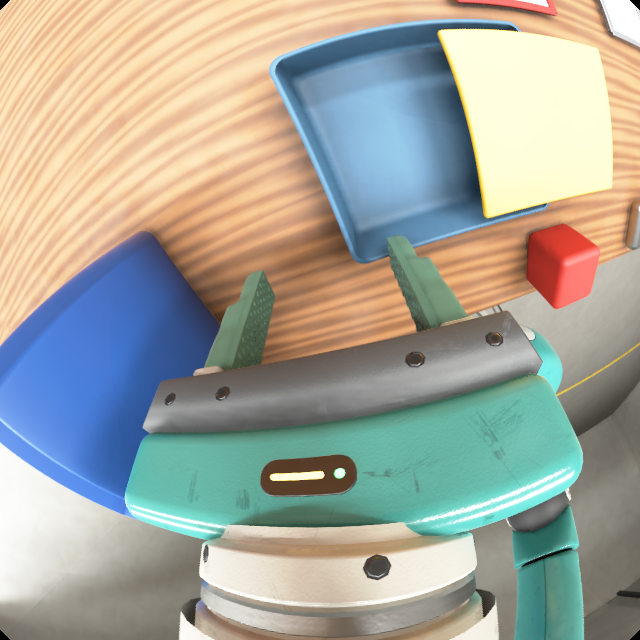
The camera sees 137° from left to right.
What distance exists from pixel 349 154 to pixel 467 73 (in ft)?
0.271

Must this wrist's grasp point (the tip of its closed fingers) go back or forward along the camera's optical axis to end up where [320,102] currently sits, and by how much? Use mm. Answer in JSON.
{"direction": "back", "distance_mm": 35}

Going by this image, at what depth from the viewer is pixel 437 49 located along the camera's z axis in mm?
87

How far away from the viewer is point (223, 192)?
151 millimetres

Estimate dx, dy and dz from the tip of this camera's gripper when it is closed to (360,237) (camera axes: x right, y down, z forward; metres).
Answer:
(0.021, -0.022, 0.013)

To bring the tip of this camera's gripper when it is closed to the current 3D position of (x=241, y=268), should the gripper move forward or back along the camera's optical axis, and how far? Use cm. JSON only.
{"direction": "forward", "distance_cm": 3.8}

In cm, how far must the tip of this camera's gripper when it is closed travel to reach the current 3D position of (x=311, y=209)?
4.4

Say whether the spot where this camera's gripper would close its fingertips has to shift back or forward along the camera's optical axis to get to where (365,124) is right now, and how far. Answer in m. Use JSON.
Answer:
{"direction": "back", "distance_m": 0.027}

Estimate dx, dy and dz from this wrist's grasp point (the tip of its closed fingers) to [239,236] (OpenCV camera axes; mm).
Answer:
(-59, -27, 22)

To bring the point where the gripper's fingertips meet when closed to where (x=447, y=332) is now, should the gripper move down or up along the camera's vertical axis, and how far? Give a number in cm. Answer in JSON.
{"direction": "down", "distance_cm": 3.3}

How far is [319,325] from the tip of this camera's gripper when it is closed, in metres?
0.083

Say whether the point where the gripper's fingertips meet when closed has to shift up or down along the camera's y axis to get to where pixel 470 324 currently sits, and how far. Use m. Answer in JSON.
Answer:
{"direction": "down", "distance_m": 0.031}

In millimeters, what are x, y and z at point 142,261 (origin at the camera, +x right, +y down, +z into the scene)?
(-113, -37, 142)

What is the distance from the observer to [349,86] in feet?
0.354

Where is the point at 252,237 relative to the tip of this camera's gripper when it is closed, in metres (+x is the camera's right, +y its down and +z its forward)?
(-0.050, -0.026, 0.023)

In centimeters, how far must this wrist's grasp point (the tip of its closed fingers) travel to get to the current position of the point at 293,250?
4.2

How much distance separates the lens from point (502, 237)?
6.71 inches

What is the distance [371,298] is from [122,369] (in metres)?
0.176

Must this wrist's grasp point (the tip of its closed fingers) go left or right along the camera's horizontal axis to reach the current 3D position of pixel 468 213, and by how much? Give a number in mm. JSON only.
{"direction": "right", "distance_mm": 88}

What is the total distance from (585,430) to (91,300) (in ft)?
25.379
